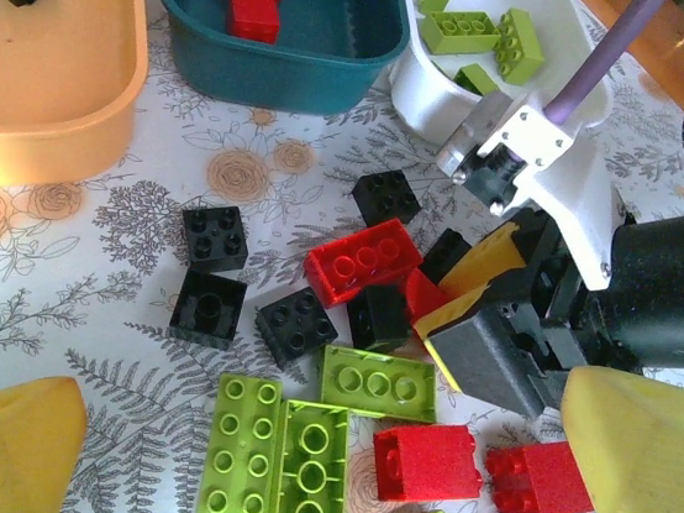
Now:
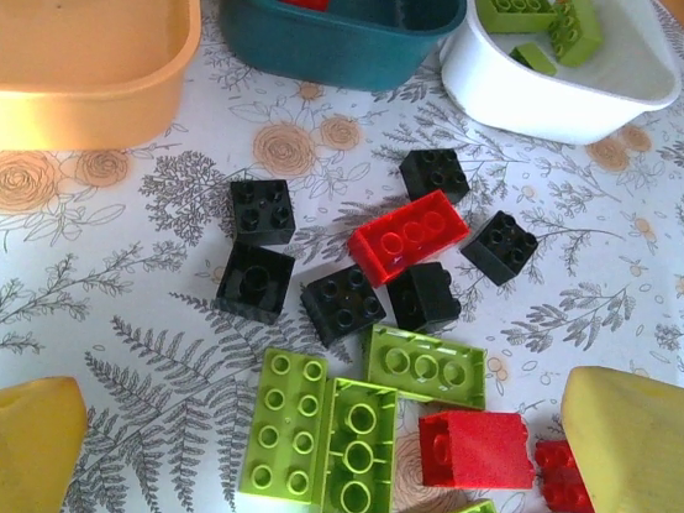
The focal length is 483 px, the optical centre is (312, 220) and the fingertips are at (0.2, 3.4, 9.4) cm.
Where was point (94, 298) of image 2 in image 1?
[48, 332]
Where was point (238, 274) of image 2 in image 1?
[193, 301]
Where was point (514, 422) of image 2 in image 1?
[461, 433]
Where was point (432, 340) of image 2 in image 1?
[384, 357]
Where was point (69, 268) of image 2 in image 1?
[22, 303]
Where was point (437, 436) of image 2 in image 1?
[390, 452]
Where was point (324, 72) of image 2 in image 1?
[275, 99]
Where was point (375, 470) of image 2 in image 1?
[330, 488]
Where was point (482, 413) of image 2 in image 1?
[430, 426]
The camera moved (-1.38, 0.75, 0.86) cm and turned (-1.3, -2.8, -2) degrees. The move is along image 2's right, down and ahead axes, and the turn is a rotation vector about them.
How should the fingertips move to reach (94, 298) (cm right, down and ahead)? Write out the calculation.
In image 1: (48, 332)
Lens distortion: small, but the point shifts too little to triangulate reliably
Depth by eye ≈ 23.3 cm
Right of the camera = (x - centre x) × depth / focal length = (94 - 312) × 23.3 / 483 = -10.5 cm
Down from the camera = (y - centre y) × depth / focal length = (298 - 220) × 23.3 / 483 = 3.8 cm
Offset = (right, down, depth) - fingertips = (-10.5, 3.8, 23.3) - (0.2, 3.4, 9.4) = (-10.7, 0.4, 13.9) cm
Between the fingers? no
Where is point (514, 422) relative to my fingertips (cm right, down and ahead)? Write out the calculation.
In image 1: (461, 433)
Lens distortion: small
Corrected for the turn = (461, 433) rotated by (1.3, 2.8, 2) degrees = (478, 429)
Parallax in x = 478 - 514 = -36 px
Pixels from centre = 478 - 312 = 166 px
Depth = (focal length × move right - pixels from centre × move ahead) / parallax = (483 × (-1.38) - 166 × 0.86) / (-36) = (-666.54 - 142.76) / (-36) = -809.3 / (-36) = 22.5 cm
Right of the camera = (x - centre x) × depth / focal length = (514 - 312) × 22.5 / 483 = 9.4 cm
Down from the camera = (y - centre y) × depth / focal length = (422 - 220) × 22.5 / 483 = 9.4 cm
Offset = (right, down, depth) - fingertips = (9.4, 9.4, 22.5) - (0.2, 3.4, 9.4) = (9.2, 6.0, 13.1) cm
Between the fingers? no
